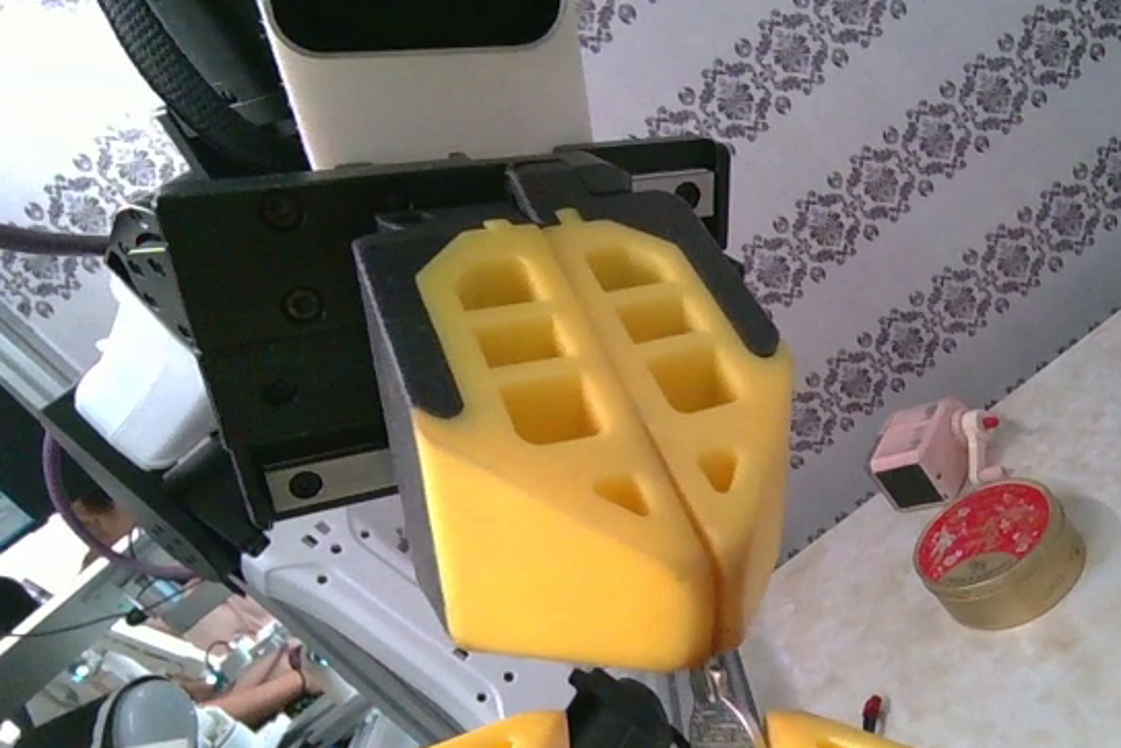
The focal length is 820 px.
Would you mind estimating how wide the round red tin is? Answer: approx. 0.093 metres
